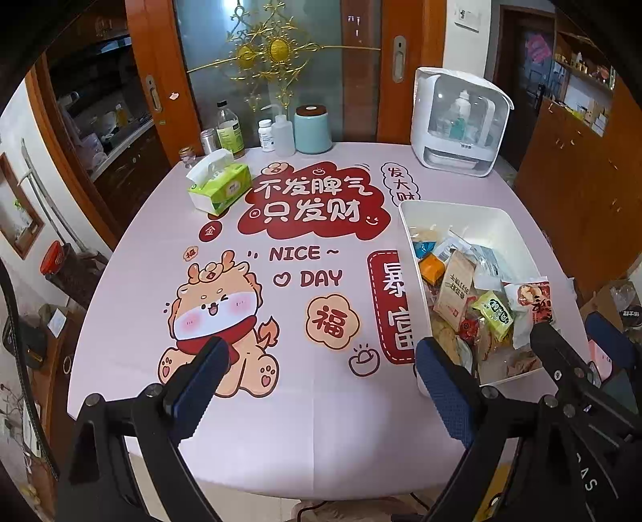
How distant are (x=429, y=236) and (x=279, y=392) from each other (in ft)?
1.206

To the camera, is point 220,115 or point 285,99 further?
point 285,99

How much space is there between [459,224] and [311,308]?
328 millimetres

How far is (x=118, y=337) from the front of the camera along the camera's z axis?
1.153 feet

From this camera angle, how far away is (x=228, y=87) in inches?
23.04

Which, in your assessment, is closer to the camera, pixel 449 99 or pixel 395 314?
pixel 395 314

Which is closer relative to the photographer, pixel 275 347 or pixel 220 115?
pixel 275 347

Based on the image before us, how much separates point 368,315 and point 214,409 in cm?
27.1

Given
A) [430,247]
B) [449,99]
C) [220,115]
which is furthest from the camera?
[220,115]

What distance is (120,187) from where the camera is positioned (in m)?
1.108

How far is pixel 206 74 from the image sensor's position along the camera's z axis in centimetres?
52.9

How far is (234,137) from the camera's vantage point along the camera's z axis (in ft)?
2.089

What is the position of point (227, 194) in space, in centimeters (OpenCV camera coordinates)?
(-21.0, -17.9, 52.1)

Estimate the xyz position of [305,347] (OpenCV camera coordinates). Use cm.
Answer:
(-1.9, 10.9, 34.7)

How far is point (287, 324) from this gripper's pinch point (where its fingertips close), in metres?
0.247

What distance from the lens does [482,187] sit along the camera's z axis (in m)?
0.573

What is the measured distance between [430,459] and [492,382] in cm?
14.6

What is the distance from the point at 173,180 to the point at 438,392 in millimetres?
852

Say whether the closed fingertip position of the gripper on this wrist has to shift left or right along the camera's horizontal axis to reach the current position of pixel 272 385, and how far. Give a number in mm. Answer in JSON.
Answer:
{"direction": "left", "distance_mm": 64}

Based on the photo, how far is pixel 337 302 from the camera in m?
0.387

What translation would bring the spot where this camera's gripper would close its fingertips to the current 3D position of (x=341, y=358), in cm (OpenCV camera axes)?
(3.2, 8.7, 20.4)

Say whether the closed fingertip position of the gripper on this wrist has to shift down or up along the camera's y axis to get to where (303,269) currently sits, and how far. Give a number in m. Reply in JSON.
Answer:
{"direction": "up", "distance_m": 0.040}

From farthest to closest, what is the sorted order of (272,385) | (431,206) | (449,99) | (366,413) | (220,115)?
(220,115)
(449,99)
(431,206)
(272,385)
(366,413)

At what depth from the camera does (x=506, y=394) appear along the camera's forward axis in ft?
0.879

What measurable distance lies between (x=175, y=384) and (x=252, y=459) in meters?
0.275

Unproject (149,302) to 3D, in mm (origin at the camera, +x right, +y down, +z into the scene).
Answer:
(-332, 60, 397)

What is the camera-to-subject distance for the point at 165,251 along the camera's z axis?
475mm
